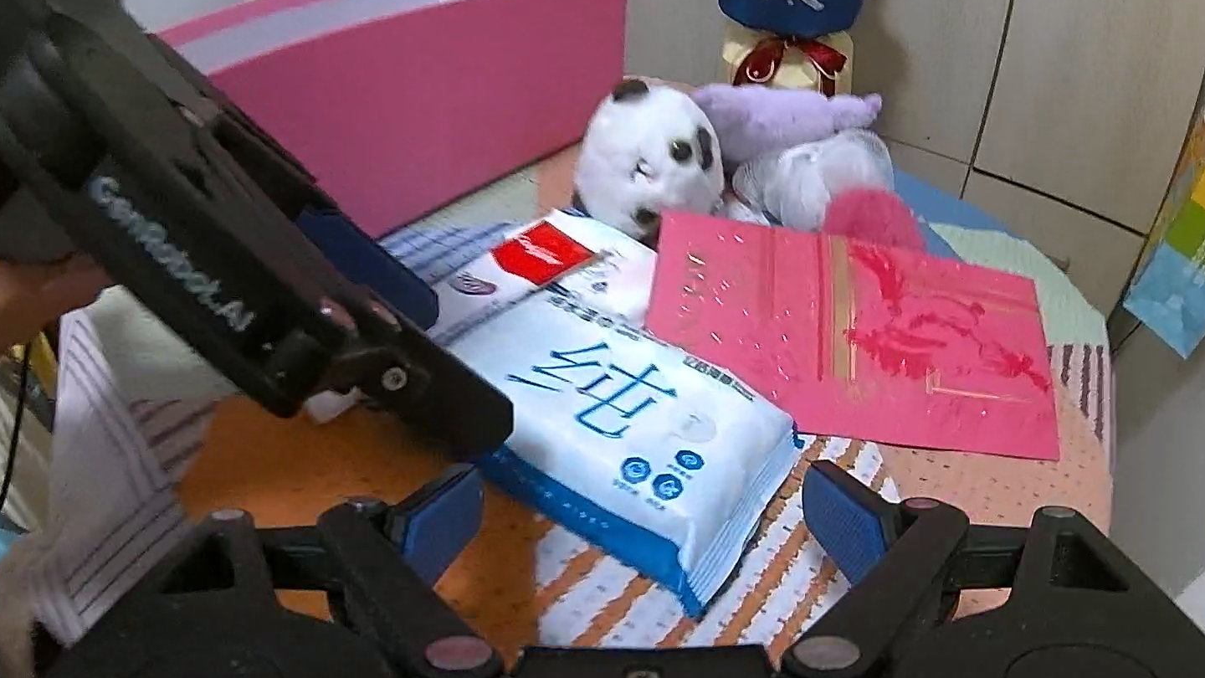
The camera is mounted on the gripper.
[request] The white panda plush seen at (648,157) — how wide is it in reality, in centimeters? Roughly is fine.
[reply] About 7 centimeters
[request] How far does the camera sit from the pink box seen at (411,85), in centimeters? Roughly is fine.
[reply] About 27 centimeters
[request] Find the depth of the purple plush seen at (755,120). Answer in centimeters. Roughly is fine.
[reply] About 31 centimeters
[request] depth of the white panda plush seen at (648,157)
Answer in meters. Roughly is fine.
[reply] About 0.26 meters
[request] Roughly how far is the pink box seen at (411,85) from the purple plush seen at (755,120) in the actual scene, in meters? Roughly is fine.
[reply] About 0.17 meters
